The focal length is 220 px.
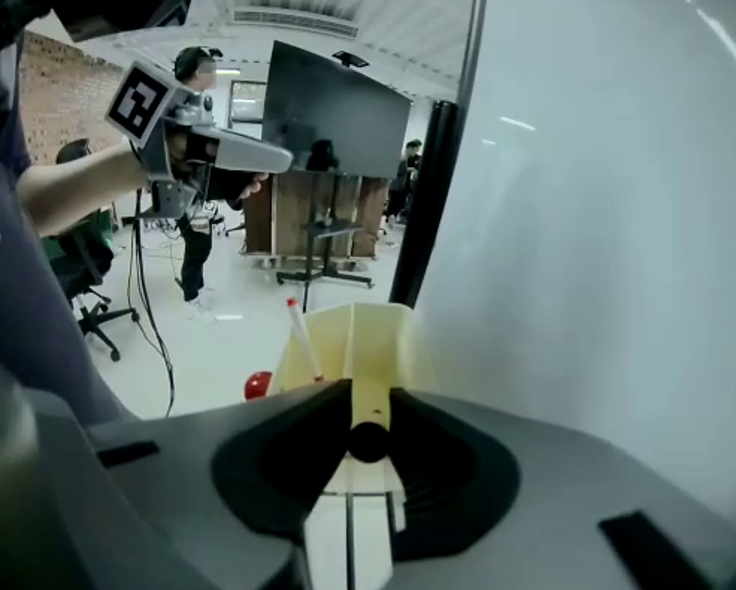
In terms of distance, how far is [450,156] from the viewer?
137 mm

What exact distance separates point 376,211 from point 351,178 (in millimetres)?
424

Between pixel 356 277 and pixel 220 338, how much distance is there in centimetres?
125.8

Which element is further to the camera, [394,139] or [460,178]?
[394,139]

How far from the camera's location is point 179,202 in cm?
19.3

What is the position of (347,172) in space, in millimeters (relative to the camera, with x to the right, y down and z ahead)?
(-153, -883, 1487)

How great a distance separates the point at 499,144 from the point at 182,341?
5.956ft

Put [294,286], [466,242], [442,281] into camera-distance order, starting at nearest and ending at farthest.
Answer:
[466,242] < [442,281] < [294,286]

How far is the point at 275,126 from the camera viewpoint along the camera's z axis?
96.6 cm

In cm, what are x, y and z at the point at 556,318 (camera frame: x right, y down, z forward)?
(6.2, 0.9, 6.3)

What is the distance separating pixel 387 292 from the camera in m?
2.192

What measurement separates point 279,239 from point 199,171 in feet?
6.435

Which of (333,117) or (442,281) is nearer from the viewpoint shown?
(442,281)

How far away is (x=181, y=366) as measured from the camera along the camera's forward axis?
113.2cm

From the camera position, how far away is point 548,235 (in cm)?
6.5

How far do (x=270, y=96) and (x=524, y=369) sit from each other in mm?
1407

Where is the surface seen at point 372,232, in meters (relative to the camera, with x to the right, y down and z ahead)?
(0.044, -0.620, 2.174)

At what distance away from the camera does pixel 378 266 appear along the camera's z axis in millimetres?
2624

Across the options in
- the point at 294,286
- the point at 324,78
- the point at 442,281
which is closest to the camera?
the point at 442,281

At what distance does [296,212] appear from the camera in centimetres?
190.0

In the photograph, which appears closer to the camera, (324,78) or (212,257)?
(324,78)

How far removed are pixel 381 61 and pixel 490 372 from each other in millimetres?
4179

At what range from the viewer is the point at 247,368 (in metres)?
1.249
